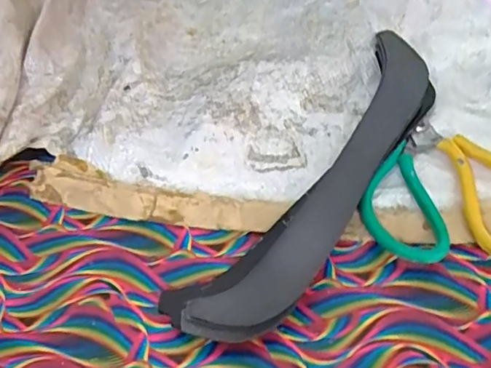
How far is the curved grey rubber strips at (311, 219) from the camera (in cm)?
38.7
